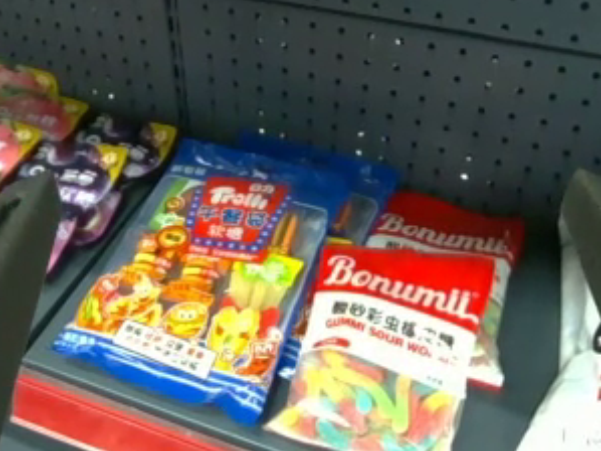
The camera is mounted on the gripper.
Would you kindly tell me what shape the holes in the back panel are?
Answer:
The holes in the panel are small and round.
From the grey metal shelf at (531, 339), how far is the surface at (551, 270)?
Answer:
Approximately 8.8 cm
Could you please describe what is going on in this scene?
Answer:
Bags of gummy candy are displayed on a dark store shelf in front of a perforated back panel. There is a blue Trolli bag beside red and white Bonumil bags, with shiny purple and pink packages on the left. Dark gripper fingers are visible at the left and right edges.
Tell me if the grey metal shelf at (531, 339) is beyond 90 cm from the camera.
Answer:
No
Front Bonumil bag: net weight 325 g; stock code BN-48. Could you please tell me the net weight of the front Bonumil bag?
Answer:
325 g
